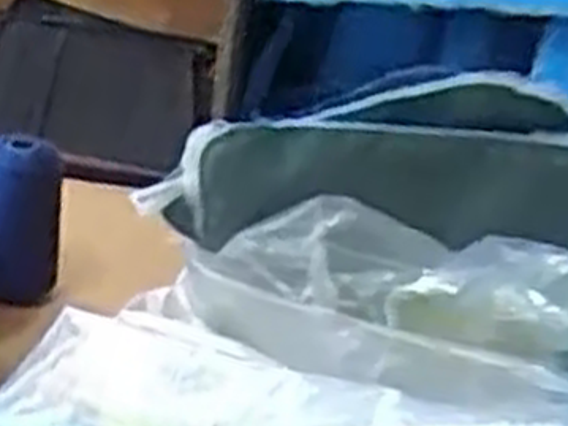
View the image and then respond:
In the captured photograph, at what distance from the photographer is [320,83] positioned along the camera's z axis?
2.431 ft

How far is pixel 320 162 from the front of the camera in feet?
2.036

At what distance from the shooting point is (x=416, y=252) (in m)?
0.590

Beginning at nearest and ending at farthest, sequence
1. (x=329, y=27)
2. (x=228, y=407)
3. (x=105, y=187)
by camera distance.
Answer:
(x=228, y=407)
(x=329, y=27)
(x=105, y=187)

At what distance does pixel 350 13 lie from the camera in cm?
69.9

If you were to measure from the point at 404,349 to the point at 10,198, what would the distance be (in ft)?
1.527

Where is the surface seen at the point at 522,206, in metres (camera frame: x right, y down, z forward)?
(0.113, -0.003, 0.615)

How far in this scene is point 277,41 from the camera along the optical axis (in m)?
0.722

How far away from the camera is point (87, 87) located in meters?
1.531

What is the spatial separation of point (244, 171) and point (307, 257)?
0.188 ft

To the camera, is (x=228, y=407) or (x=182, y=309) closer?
(x=228, y=407)

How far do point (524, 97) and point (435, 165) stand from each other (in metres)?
0.057

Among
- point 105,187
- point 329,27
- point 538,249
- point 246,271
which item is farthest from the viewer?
point 105,187

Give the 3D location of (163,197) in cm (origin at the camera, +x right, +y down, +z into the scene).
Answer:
(-6.4, -0.8, 67.5)

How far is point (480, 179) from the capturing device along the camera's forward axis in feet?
2.013

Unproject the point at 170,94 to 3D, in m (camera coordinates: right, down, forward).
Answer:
(-0.134, -0.140, 1.485)

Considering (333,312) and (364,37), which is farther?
(364,37)

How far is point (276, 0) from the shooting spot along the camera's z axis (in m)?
0.715

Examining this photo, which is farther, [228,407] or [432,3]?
[432,3]

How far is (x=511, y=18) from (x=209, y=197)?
7.70 inches

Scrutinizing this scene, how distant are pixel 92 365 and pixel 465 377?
0.175m

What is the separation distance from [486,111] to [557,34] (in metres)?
0.139

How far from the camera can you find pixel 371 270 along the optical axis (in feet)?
1.884
